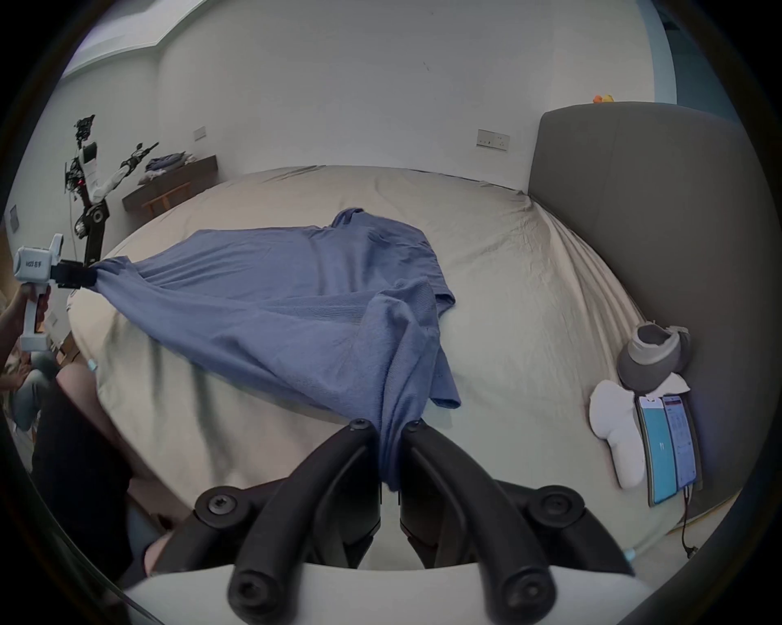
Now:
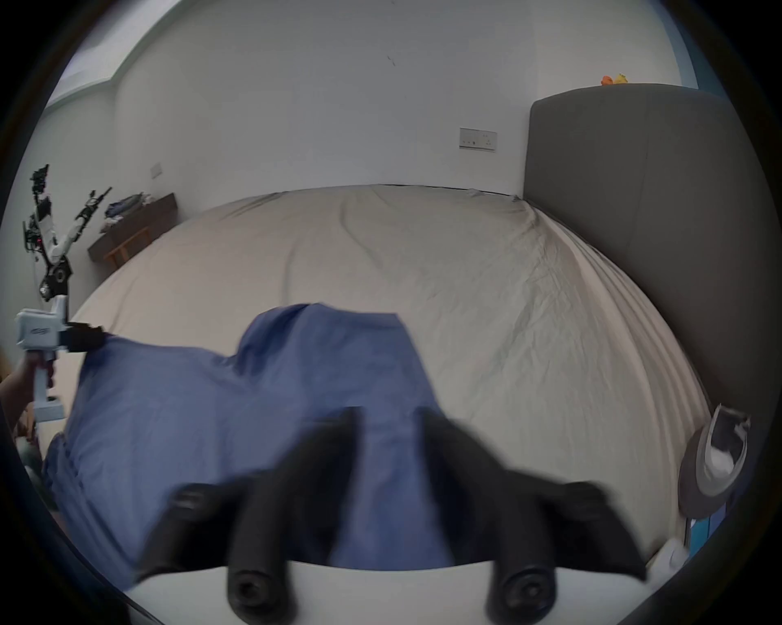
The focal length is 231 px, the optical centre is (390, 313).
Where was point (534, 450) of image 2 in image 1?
[485, 292]
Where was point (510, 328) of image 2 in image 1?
[481, 249]
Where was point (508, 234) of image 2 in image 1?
[500, 212]
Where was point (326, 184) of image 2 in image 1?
[360, 163]
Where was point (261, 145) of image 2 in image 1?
[306, 124]
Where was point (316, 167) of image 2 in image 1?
[353, 148]
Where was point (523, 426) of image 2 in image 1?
[479, 282]
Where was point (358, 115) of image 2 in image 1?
[394, 109]
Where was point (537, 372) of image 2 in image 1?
[493, 267]
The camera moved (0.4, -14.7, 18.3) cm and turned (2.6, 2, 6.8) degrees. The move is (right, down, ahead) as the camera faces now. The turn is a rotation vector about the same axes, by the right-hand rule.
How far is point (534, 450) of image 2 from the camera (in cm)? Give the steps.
In image 1: (485, 292)
Lens distortion: too large to triangulate
Depth by eye: about 14.7 cm
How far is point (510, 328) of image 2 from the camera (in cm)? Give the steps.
In image 1: (481, 249)
Lens distortion: too large to triangulate
Depth by eye: about 25.8 cm
